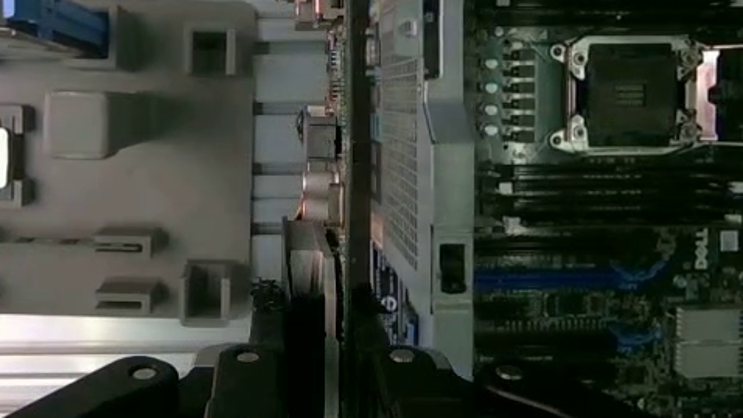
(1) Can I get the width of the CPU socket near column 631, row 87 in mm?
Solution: From the image, the width of the CPU socket near column 631, row 87 is estimated at 82 millimetres.
